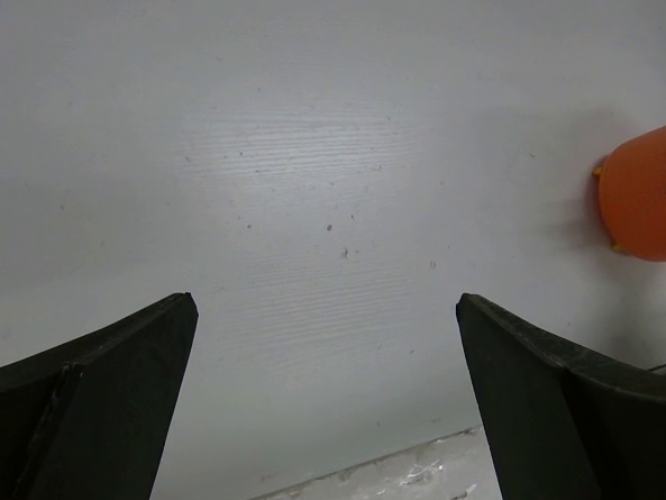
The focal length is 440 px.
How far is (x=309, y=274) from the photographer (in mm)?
379

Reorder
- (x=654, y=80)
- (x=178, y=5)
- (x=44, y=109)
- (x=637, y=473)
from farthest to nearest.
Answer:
(x=654, y=80) → (x=178, y=5) → (x=44, y=109) → (x=637, y=473)

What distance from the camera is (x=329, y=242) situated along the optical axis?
1.276ft

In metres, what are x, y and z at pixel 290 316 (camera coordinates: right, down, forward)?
(-0.036, 0.056, 0.369)

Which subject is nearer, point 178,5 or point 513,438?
point 513,438

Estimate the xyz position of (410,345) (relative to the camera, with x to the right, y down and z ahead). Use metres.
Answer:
(0.071, 0.088, 0.402)

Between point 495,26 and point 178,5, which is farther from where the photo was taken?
point 495,26

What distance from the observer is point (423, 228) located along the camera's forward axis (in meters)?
0.42

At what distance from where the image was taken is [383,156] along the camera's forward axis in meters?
0.42

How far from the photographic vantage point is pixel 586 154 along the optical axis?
0.50 m

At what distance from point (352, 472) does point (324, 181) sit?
253mm

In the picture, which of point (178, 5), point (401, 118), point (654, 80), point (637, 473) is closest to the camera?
point (637, 473)

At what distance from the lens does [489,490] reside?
1.343 ft

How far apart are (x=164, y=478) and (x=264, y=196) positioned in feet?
0.76

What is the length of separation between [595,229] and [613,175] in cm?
6.5

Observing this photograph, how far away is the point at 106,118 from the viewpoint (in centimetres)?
34.2

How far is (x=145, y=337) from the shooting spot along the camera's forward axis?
114 mm

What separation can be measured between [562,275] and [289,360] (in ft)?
1.02

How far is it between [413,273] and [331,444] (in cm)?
16.7

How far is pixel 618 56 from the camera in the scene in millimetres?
544

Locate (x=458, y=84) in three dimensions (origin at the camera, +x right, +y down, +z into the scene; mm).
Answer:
(132, -173, 457)

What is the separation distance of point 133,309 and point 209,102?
17.8 centimetres

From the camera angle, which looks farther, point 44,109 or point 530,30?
point 530,30
